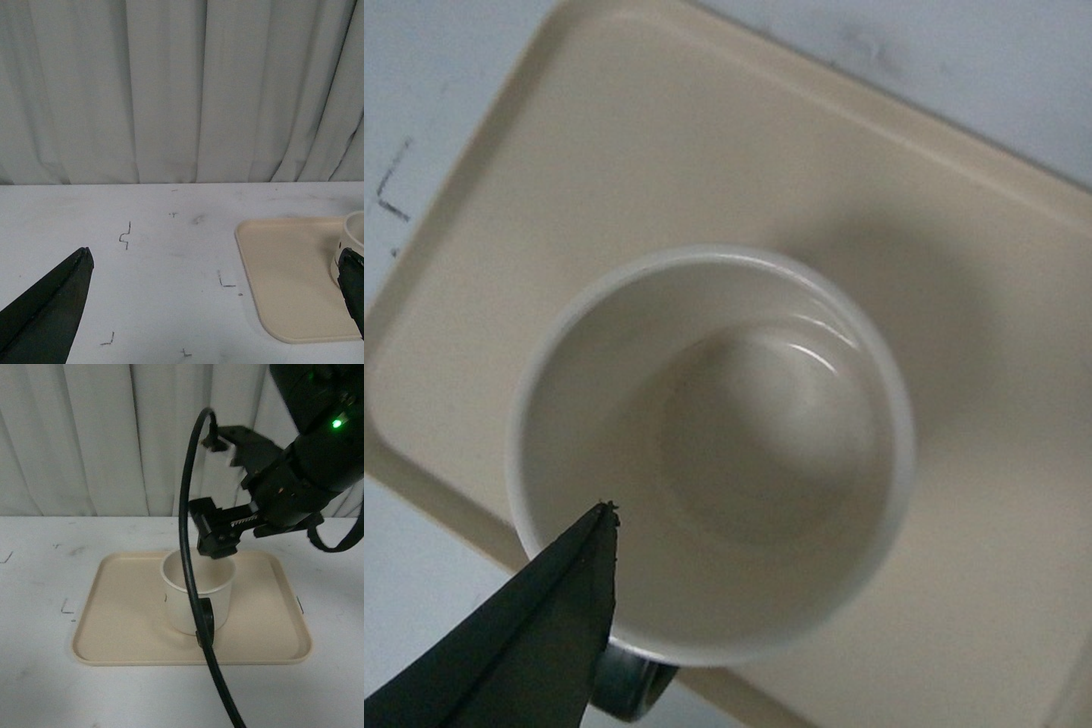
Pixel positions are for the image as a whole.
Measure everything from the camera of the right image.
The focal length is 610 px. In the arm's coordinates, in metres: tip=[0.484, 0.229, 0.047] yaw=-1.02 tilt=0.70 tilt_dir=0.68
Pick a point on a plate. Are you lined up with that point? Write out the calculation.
Plate: pixel (1031, 380)
Spot straight below the gripper: (841, 489)
Gap right in the image ≈ 0.065 m
Gap up in the image ≈ 0.039 m
Image right, in the arm's axes = (cos(yaw), sin(yaw)) = (cos(-1.02), sin(-1.02)) = (0.523, -0.852)
Image up, in the arm's axes = (-sin(yaw), cos(yaw)) = (0.852, 0.523)
Move = gap right * image right + gap up * image up = 0.065 * (0.523, -0.852) + 0.039 * (0.852, 0.523) = (0.067, -0.035) m
New position = tip + move = (0.484, 0.229) + (0.067, -0.035) = (0.551, 0.194) m
Length of the move = sqrt(0.067^2 + (-0.035)^2) = 0.076 m
Lined up (within 0.02 m)? 0.076 >= 0.02, so no
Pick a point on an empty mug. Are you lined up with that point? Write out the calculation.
Empty mug: pixel (715, 449)
Spot straight below the gripper: (841, 489)
Gap right in the image ≈ -0.046 m
Gap up in the image ≈ 0.013 m
Image right, in the arm's axes = (cos(yaw), sin(yaw)) = (cos(-1.02), sin(-1.02)) = (0.523, -0.852)
Image up, in the arm's axes = (-sin(yaw), cos(yaw)) = (0.852, 0.523)
Move = gap right * image right + gap up * image up = -0.046 * (0.523, -0.852) + 0.013 * (0.852, 0.523) = (-0.013, 0.046) m
New position = tip + move = (0.484, 0.229) + (-0.013, 0.046) = (0.471, 0.275) m
Length of the move = sqrt((-0.013)^2 + 0.046^2) = 0.048 m
Lined up (within 0.02 m)? 0.048 >= 0.02, so no
